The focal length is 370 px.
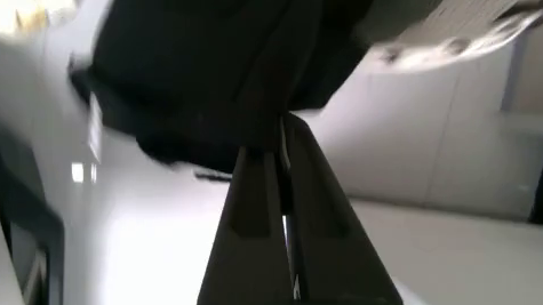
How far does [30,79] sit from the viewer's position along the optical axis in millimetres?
527

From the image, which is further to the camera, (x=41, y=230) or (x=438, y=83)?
(x=438, y=83)

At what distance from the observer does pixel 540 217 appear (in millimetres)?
1032

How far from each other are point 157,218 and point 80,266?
15.7 centimetres

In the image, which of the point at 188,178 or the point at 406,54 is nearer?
the point at 406,54

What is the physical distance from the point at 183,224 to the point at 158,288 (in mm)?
132

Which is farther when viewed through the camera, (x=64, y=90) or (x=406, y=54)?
(x=64, y=90)

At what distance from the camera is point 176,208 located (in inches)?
25.94

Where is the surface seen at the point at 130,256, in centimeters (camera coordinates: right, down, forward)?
(-25.2, 18.6, 65.0)

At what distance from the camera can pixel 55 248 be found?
0.386 meters

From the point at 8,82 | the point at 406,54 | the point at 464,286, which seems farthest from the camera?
the point at 8,82

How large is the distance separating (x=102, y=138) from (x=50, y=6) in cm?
42.2

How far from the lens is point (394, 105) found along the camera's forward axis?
79.5 centimetres

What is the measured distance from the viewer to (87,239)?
2.037ft

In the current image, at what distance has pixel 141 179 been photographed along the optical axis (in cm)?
62.3

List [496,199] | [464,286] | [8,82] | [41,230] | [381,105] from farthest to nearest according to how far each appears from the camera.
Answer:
[496,199] > [381,105] > [8,82] > [464,286] > [41,230]

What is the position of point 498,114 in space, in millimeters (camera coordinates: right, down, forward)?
(548, -92, 923)

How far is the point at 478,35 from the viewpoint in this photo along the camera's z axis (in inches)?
9.27

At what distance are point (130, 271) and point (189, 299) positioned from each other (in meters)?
0.128

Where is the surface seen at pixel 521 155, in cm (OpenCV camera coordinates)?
(64.2, 0.7, 99.1)

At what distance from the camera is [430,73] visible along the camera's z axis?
81.1 centimetres

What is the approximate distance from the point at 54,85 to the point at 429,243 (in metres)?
0.616

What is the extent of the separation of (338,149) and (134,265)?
1.481 ft
